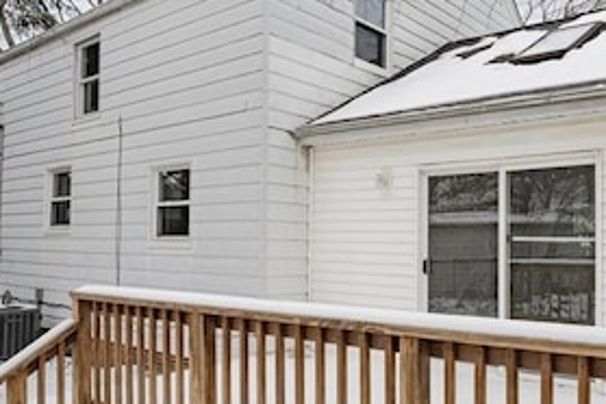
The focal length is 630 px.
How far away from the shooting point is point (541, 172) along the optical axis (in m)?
5.46

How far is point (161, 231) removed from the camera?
8.16 m

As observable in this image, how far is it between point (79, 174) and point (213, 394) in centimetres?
679

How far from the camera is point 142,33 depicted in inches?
340

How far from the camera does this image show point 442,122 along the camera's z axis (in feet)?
19.2

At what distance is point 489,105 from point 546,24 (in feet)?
10.1

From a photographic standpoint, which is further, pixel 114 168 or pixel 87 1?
pixel 87 1

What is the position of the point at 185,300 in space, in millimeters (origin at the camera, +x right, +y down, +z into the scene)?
(-611, 546, 3555)

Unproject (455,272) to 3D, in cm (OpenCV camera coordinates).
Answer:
(150, 69, 598)

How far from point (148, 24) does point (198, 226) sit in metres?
2.79

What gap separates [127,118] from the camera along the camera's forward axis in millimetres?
8792

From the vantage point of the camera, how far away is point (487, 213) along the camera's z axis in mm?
5762

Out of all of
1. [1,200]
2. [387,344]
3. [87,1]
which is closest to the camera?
[387,344]

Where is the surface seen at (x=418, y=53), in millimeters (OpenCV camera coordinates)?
(1653, -2070, 8852)

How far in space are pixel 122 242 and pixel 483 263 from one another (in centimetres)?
487

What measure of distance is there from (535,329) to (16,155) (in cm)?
1047

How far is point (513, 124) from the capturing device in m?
5.54

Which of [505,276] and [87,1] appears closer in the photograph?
[505,276]

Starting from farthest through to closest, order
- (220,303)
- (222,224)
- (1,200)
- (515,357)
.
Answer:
(1,200) → (222,224) → (220,303) → (515,357)

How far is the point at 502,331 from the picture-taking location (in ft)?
7.01

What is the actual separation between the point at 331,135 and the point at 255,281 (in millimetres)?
1734

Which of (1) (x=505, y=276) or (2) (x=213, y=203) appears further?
(2) (x=213, y=203)

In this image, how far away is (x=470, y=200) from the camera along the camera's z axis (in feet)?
19.4
